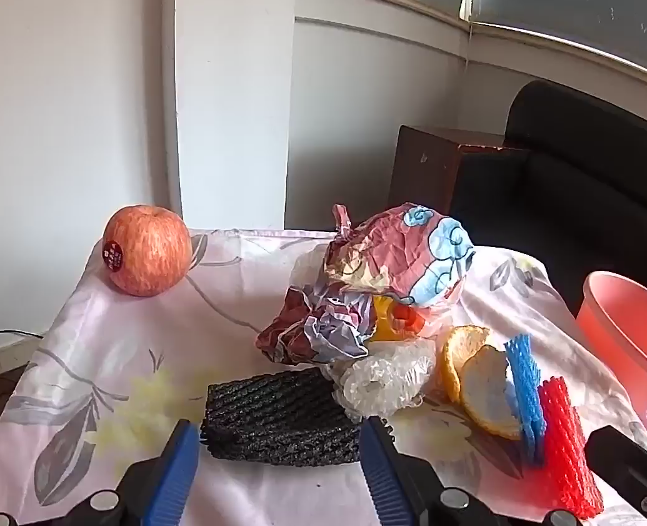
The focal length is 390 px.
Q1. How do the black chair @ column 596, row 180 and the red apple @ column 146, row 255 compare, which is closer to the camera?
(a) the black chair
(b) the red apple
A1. b

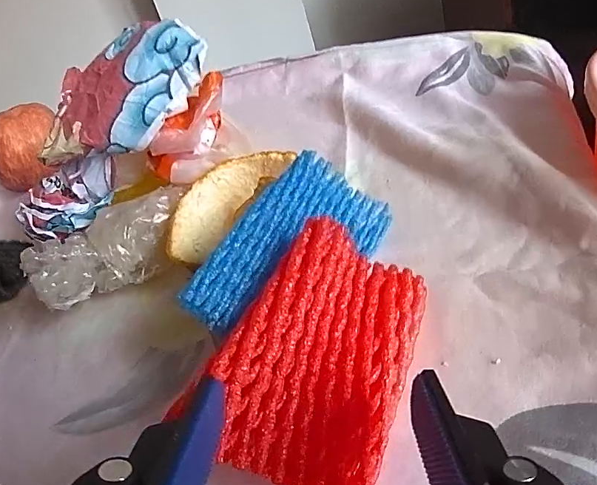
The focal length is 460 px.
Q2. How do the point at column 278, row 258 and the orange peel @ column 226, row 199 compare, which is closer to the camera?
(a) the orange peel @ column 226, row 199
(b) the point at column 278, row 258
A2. b

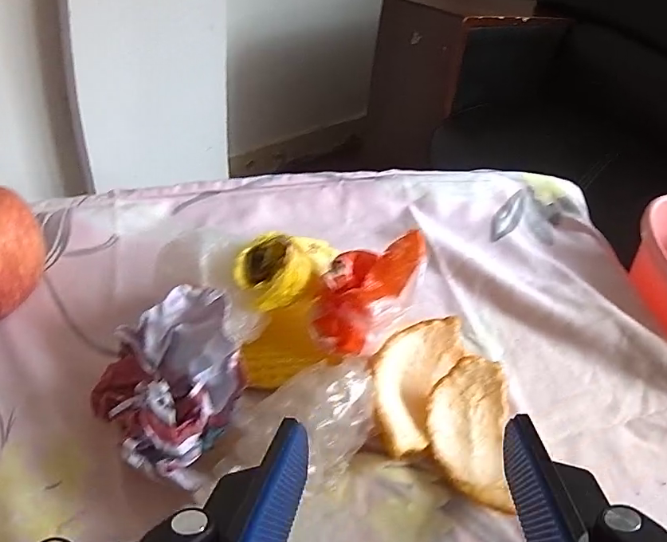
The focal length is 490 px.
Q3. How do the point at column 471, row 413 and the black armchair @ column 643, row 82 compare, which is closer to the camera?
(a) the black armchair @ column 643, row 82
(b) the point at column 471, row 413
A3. b

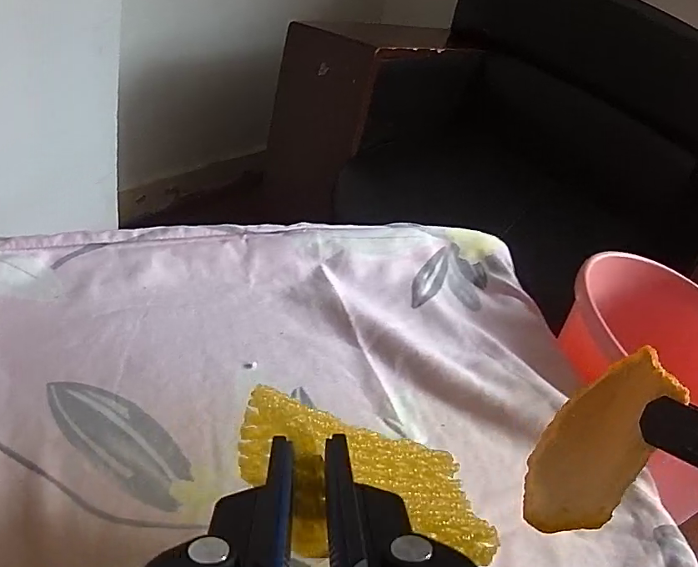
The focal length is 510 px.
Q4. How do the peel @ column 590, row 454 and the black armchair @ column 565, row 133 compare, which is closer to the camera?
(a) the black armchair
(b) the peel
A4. b

